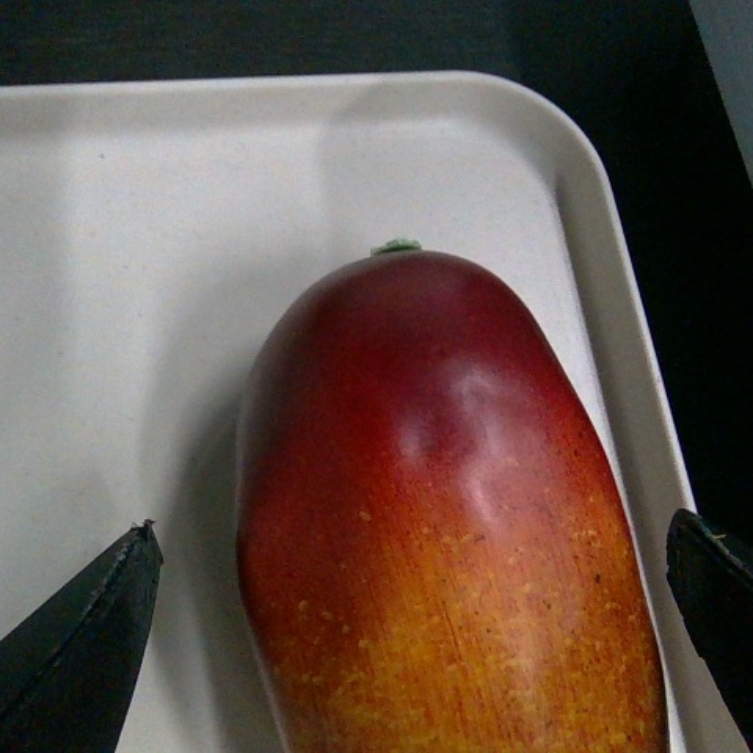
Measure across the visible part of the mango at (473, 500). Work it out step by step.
Actual span ≈ 5.3 cm
Opposite edges: (239, 500), (622, 500)
Span in the image = 622 - 239 = 383 px
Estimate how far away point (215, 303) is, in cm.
13.8
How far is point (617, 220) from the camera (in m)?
0.139
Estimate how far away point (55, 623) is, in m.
0.078
